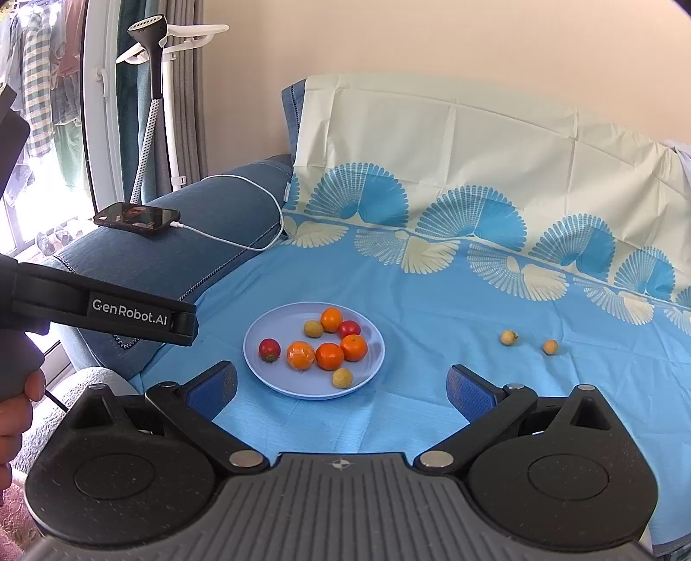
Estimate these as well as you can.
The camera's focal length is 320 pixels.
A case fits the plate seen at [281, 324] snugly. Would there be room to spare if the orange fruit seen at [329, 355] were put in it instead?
yes
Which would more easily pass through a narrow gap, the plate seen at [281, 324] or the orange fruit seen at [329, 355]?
the orange fruit
